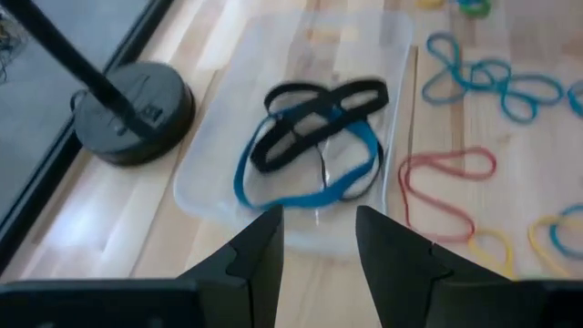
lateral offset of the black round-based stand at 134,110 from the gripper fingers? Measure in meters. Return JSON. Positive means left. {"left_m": 0.179}
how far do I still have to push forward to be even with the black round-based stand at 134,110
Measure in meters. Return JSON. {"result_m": 0.213}
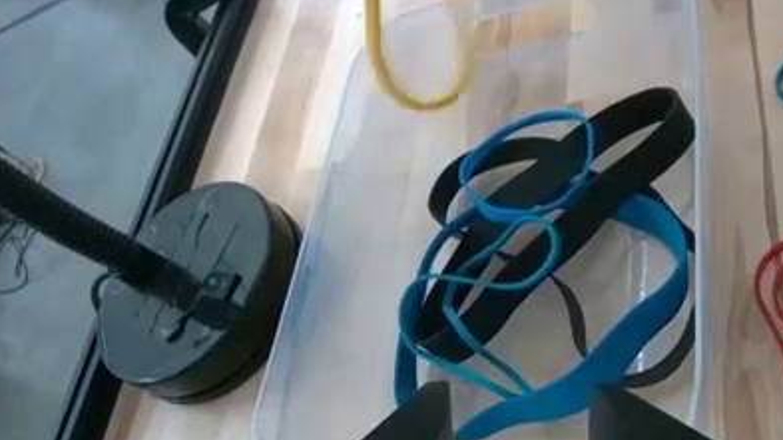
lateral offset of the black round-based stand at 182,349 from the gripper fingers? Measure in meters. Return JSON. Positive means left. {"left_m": 0.153}
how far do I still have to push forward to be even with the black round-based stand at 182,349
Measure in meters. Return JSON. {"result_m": 0.199}
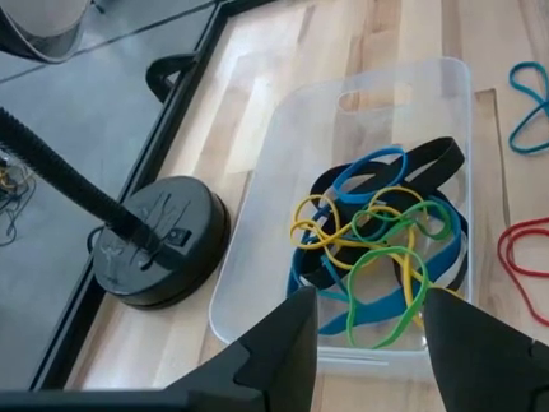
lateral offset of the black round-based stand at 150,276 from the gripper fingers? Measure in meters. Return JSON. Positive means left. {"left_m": 0.160}
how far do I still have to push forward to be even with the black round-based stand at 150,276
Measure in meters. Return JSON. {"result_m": 0.206}
